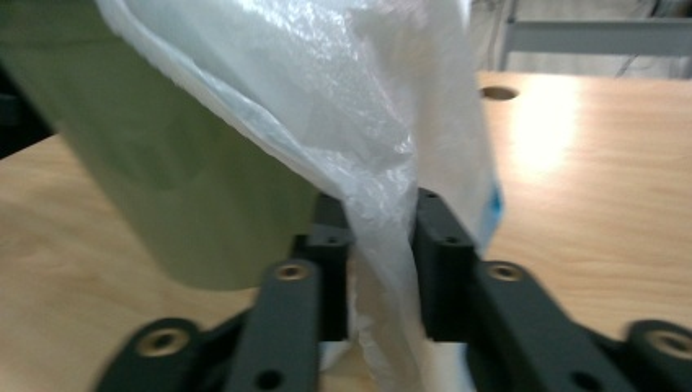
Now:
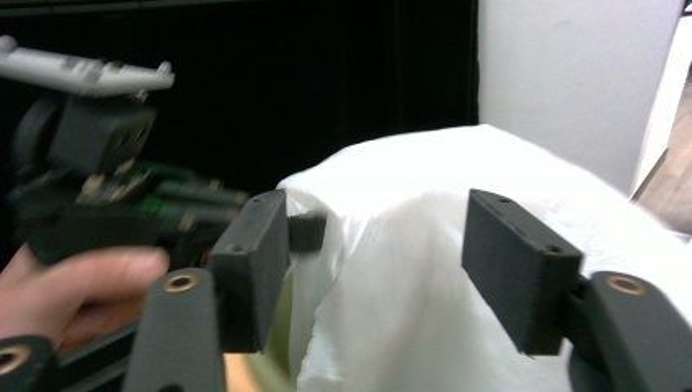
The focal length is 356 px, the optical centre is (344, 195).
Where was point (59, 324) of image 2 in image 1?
out of view
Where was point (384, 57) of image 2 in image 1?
out of view
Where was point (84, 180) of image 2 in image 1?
out of view
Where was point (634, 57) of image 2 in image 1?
out of view
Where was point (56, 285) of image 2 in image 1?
out of view
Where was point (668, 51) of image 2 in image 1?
out of view
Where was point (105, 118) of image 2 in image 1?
out of view
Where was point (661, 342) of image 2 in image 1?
on the gripper
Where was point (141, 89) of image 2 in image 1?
out of view
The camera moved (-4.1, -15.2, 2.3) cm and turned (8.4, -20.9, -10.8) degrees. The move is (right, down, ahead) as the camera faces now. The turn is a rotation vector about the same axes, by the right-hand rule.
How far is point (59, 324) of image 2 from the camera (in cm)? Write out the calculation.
Match in image 1: out of view, so can't triangulate
Depth ≈ 15.6 cm
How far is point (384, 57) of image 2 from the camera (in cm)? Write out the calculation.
Match in image 1: out of view, so can't triangulate
Depth ≈ 151.9 cm
